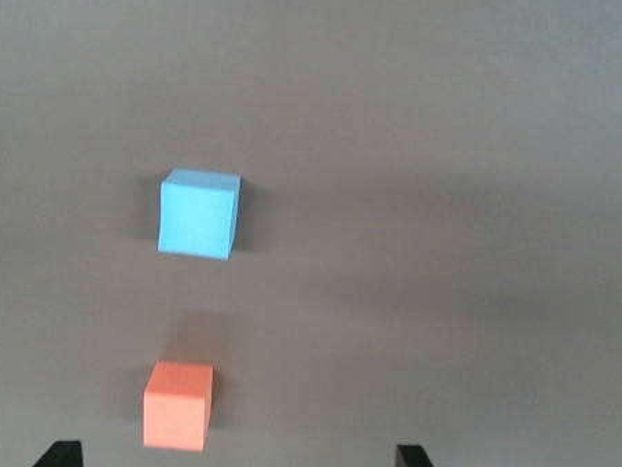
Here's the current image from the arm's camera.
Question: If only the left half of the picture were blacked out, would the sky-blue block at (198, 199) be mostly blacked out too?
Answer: Yes.

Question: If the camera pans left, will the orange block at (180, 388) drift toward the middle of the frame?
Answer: Yes.

